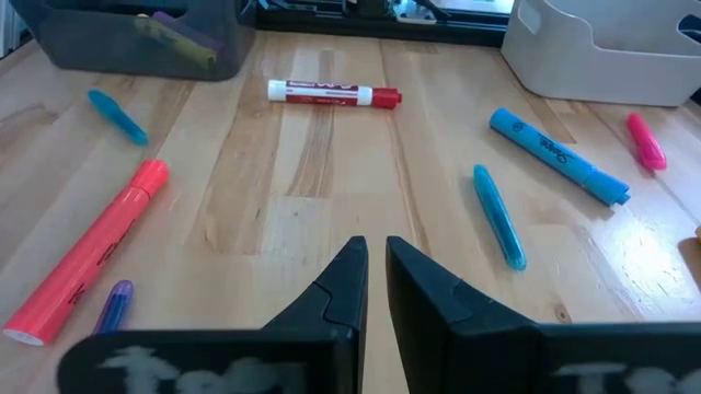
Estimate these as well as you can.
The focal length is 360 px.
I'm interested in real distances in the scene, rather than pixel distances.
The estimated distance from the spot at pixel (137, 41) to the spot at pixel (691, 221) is 0.463 meters.
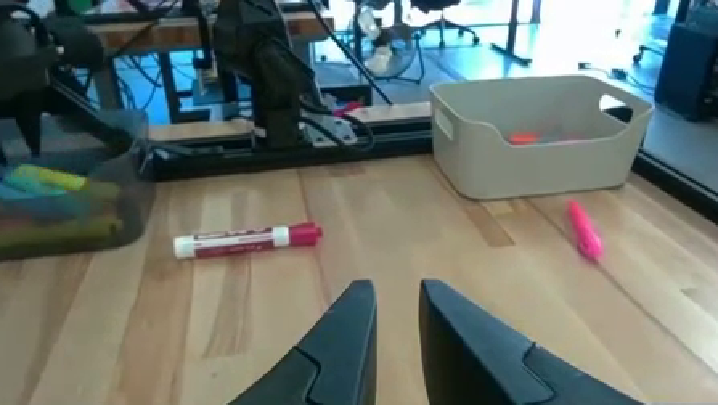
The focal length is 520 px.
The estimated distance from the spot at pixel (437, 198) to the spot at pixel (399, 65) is 3.359 meters.
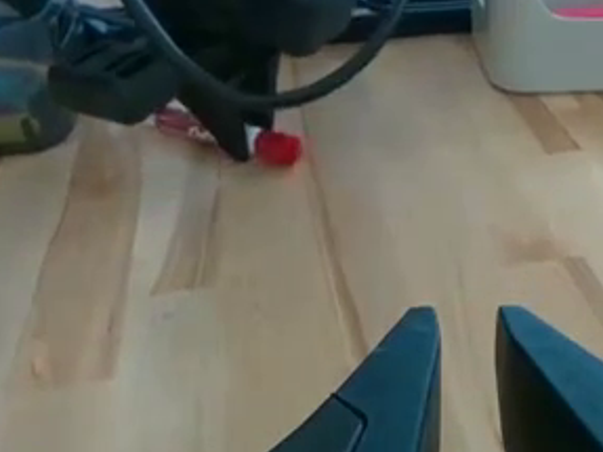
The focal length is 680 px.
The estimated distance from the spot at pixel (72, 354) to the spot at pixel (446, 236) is 0.182 meters.
